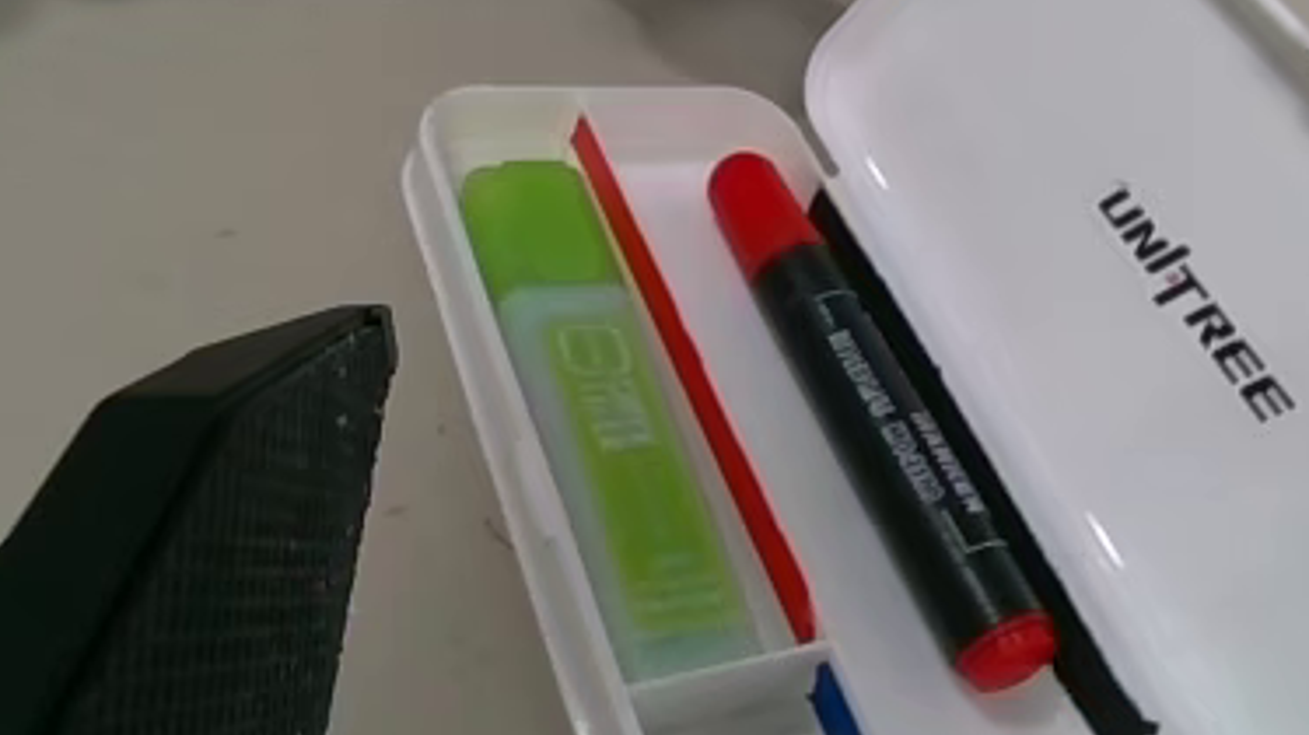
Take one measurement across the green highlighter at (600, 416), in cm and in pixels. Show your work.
Actual span ≈ 2.4 cm
Edges: (539, 438), (661, 395)
Apparent span = sqrt((661 - 539)^2 + (438 - 395)^2) = 129 px
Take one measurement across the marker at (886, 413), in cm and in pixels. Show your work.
Actual span ≈ 1.7 cm
Edges: (835, 441), (918, 396)
Apparent span = sqrt((918 - 835)^2 + (441 - 396)^2) = 94 px
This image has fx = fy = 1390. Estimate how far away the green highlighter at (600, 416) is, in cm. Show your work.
Distance = focal length * actual span / apparent span = 1390 * 2.4 / 129 = 25.9 cm
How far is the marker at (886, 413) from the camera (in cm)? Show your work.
Distance = focal length * actual span / apparent span = 1390 * 1.7 / 94 = 25.1 cm
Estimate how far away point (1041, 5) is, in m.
0.278
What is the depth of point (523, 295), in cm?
25.3
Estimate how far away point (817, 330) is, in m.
0.261
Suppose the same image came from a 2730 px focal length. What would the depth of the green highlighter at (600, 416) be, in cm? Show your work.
Distance = focal length * actual span / apparent span = 2730 * 2.4 / 129 = 50.8 cm
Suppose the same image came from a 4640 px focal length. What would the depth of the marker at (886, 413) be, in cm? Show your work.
Distance = focal length * actual span / apparent span = 4640 * 1.7 / 94 = 83.9 cm
